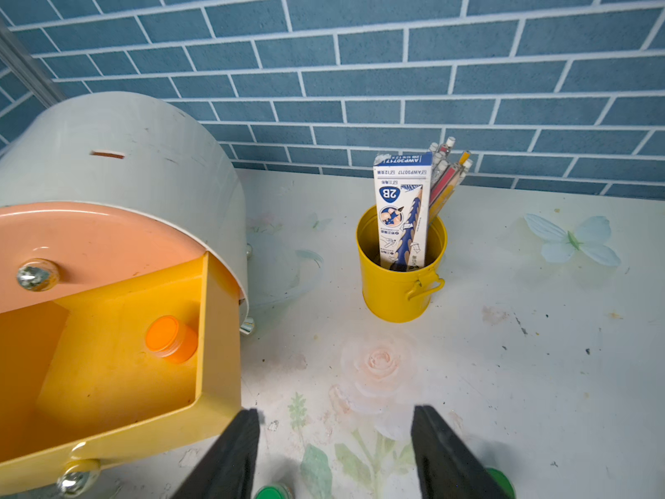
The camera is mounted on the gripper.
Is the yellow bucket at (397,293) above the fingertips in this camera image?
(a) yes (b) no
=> (a)
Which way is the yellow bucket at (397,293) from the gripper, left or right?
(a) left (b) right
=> (b)
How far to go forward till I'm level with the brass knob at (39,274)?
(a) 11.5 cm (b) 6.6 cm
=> (a)
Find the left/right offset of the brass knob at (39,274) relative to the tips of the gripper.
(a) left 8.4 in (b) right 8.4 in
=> (a)
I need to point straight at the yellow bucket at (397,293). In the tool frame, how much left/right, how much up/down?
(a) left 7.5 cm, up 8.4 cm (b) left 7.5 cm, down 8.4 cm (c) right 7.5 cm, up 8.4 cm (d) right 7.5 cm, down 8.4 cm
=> (d)
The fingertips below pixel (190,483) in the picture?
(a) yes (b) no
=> (b)
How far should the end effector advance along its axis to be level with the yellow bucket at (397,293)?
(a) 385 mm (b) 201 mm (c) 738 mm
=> (b)
